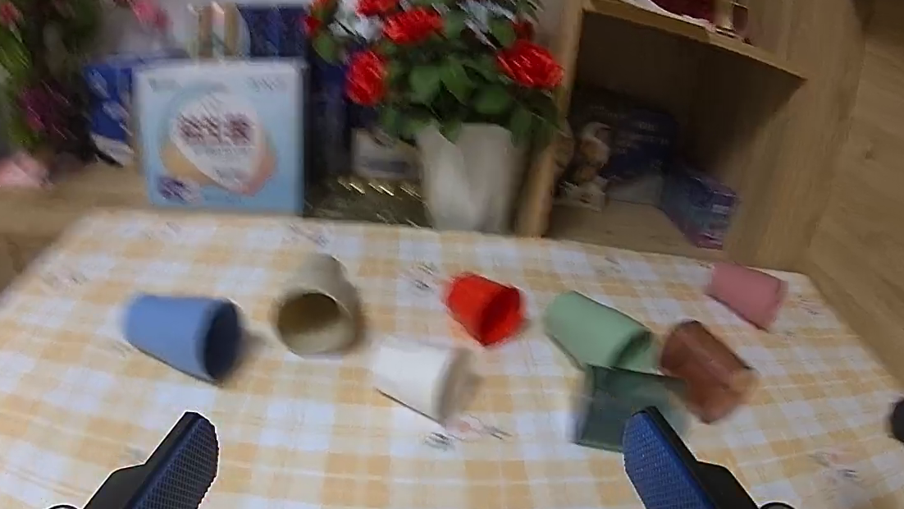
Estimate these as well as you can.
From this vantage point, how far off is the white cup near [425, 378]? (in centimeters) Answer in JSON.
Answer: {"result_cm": 38.4}
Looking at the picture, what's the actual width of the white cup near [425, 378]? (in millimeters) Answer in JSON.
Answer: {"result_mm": 58}
